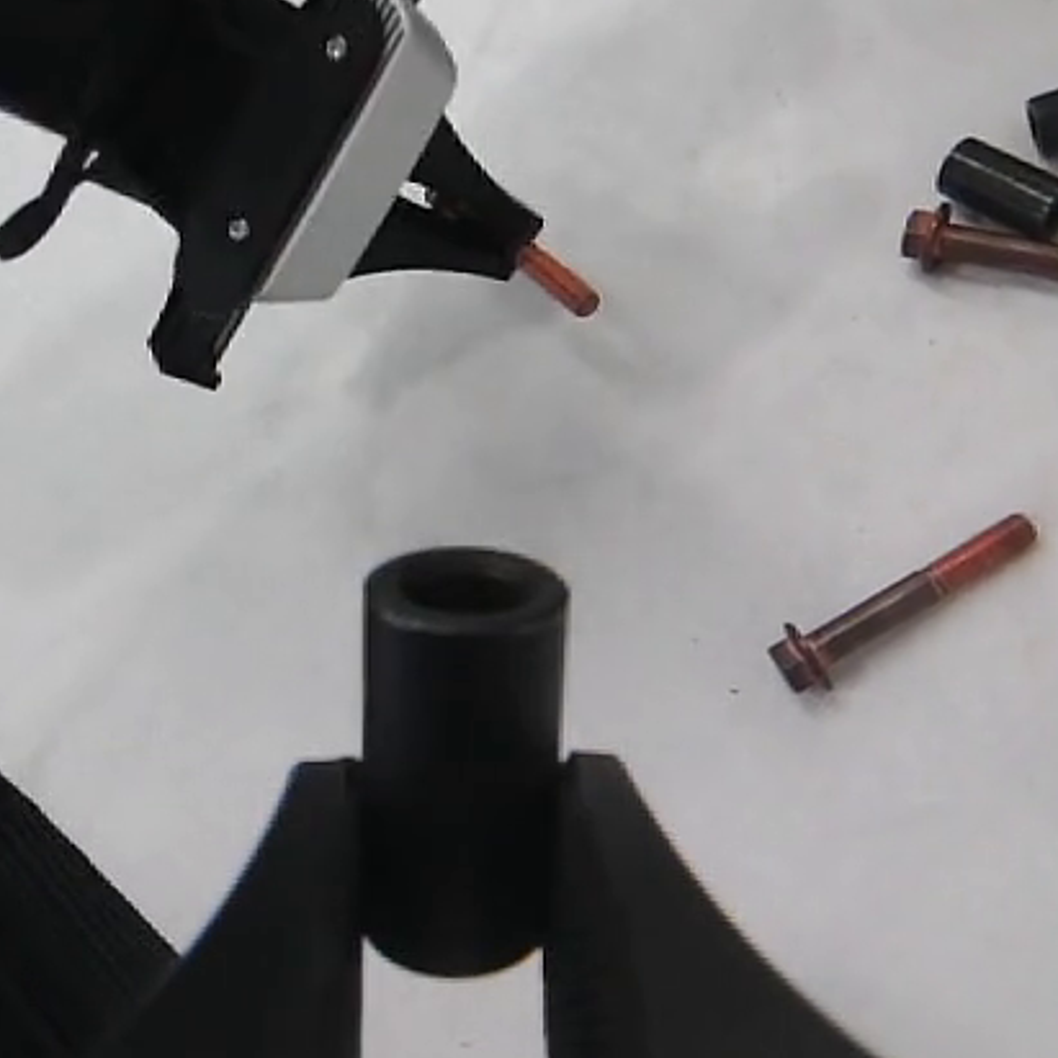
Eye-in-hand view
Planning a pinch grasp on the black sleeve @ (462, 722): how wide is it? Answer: 17 mm
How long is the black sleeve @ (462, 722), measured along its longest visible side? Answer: 37 mm
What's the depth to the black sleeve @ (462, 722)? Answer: 104 mm
